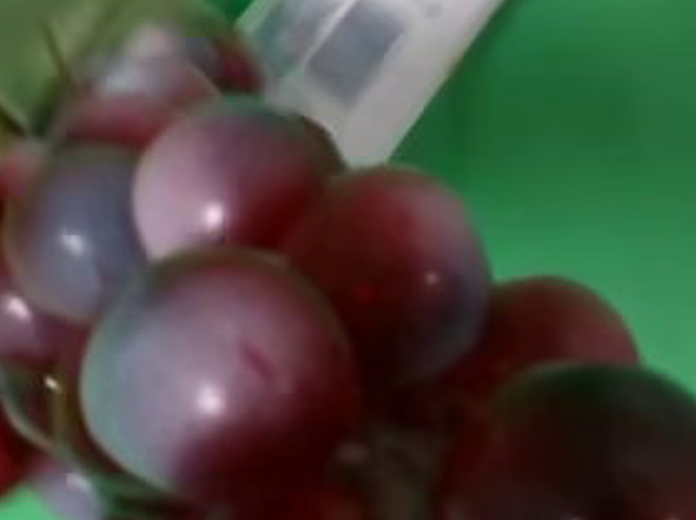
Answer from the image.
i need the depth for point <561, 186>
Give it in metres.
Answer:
0.413 metres.
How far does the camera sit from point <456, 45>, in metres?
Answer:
I'd estimate 0.366 metres.
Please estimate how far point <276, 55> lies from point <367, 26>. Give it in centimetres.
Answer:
I'd say 2.2 centimetres.
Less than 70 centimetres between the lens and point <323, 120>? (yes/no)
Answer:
yes
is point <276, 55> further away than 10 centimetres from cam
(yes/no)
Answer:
yes
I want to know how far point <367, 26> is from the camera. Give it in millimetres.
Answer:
I'd say 351 millimetres.
